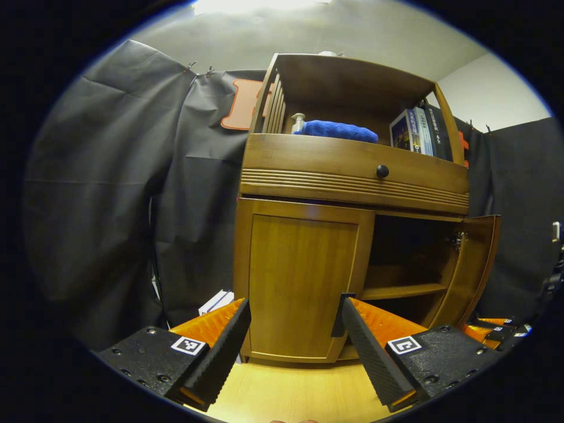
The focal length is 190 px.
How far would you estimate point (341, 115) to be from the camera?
2.287 ft

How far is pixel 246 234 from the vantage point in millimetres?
363

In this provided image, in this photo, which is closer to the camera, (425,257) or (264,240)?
(264,240)

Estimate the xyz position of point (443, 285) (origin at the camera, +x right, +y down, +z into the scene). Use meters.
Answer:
(0.421, 0.223, 0.320)

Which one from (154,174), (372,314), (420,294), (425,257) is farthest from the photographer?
(154,174)

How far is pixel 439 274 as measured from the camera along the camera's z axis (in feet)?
1.16

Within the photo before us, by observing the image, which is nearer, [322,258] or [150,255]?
[322,258]

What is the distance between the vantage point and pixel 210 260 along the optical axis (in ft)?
2.34

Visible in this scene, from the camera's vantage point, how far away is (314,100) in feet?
2.24

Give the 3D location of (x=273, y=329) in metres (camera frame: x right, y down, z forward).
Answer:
(-0.028, 0.329, 0.377)

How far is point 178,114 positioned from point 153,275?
2.485 ft

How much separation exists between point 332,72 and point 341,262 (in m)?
0.68

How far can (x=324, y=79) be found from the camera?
0.52 m

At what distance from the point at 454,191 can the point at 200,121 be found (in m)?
0.96

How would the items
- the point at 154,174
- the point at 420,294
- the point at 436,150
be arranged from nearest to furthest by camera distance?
the point at 420,294 < the point at 436,150 < the point at 154,174

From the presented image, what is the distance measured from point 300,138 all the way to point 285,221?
0.618ft

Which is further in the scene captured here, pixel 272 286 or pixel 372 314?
pixel 272 286

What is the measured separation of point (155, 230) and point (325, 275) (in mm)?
602

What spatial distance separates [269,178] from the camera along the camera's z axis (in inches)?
13.90

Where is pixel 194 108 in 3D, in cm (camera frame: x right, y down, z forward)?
(-41.7, -53.3, 67.9)

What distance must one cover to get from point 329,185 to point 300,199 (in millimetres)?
61

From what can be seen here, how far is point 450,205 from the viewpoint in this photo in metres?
0.30

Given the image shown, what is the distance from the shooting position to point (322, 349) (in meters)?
0.37
